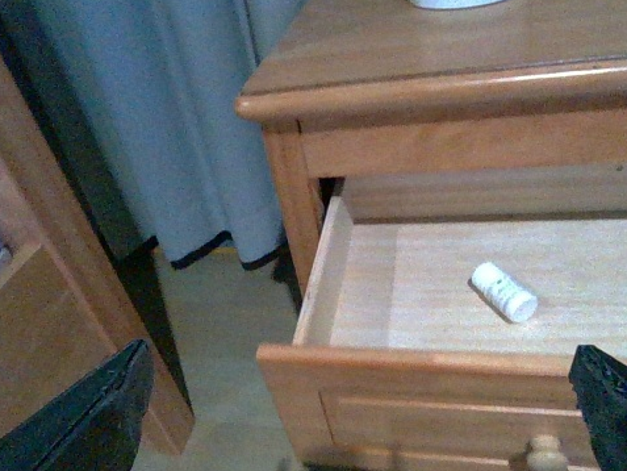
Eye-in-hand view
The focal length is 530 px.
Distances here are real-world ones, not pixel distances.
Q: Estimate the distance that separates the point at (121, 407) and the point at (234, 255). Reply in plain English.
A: Straight line: 96.6cm.
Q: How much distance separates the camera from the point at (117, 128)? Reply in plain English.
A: The depth is 82.6cm.
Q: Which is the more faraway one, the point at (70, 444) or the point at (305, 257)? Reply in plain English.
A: The point at (305, 257) lies farther out.
